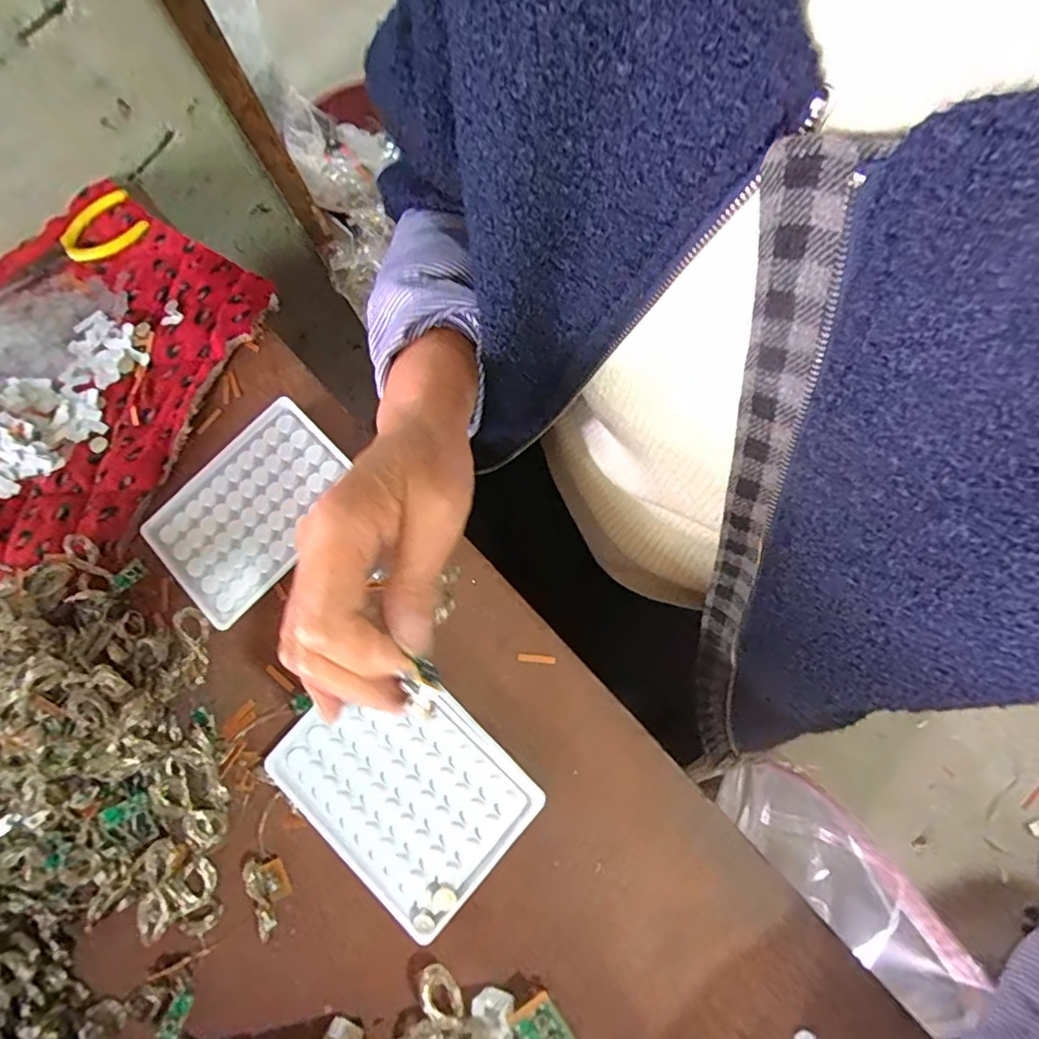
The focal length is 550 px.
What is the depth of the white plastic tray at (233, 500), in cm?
35.9
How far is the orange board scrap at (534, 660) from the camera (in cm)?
32.8
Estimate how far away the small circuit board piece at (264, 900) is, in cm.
30.6
